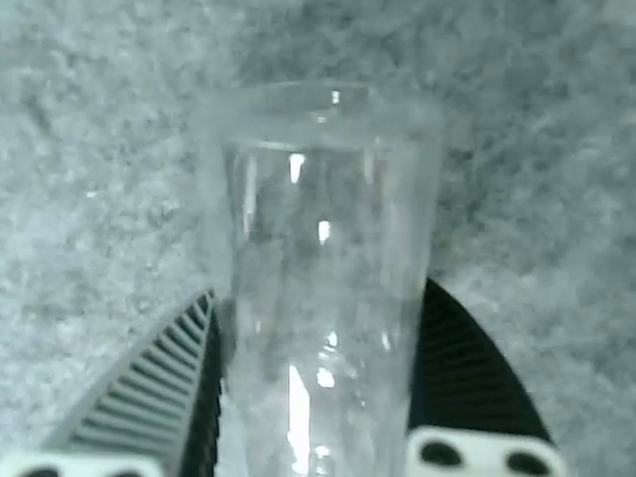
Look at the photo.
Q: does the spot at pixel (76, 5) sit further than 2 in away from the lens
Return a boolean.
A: true
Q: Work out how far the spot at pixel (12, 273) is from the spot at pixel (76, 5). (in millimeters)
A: roughly 61 mm
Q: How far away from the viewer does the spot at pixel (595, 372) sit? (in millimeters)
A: Roughly 146 mm from the viewpoint.
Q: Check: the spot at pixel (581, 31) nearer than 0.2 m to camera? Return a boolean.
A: true
